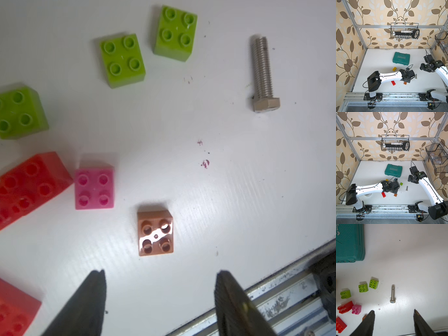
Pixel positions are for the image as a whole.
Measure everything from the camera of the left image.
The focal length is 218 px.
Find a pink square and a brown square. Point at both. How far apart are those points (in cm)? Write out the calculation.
Pink square: pixel (95, 189), depth ≈ 18.1 cm
Brown square: pixel (154, 233), depth ≈ 19.2 cm
Gap across the image ≈ 6.2 cm
Depth gap = 19.2 - 18.1 = 1.1 cm
Total distance = √(gap across the image² + depth gap²) = √(6.2² + 1.1²) = 6.3 cm
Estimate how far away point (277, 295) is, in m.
0.236
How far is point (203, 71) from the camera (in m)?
0.205
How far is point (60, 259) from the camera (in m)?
0.196
